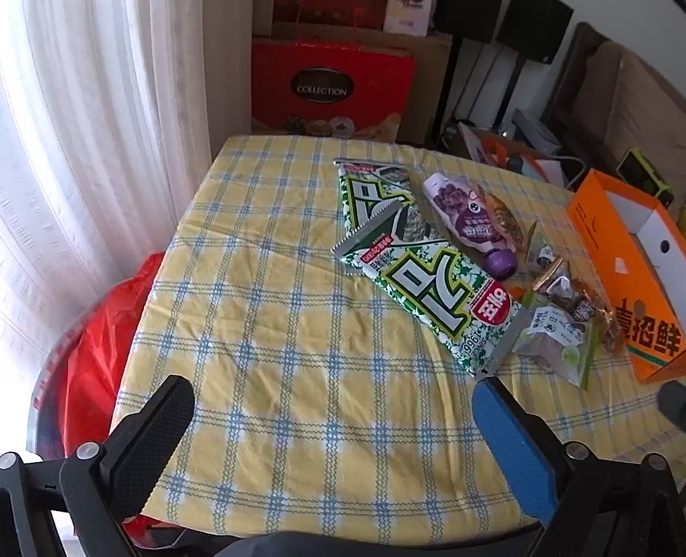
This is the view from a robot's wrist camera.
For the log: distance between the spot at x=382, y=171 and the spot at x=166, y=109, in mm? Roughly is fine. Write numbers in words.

two hundred thirty millimetres

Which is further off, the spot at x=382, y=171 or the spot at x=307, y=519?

the spot at x=382, y=171

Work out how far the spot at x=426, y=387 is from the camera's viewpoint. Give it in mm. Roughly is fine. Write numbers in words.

two hundred six millimetres

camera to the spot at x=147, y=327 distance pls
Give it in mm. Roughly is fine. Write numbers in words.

two hundred twelve millimetres

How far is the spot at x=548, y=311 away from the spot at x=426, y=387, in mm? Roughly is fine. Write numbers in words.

one hundred seventeen millimetres

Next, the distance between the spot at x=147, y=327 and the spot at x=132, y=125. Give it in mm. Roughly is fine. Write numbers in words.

two hundred twelve millimetres

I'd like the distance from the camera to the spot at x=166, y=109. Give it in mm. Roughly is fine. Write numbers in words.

two hundred seventy-six millimetres

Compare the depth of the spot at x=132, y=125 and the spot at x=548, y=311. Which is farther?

the spot at x=132, y=125

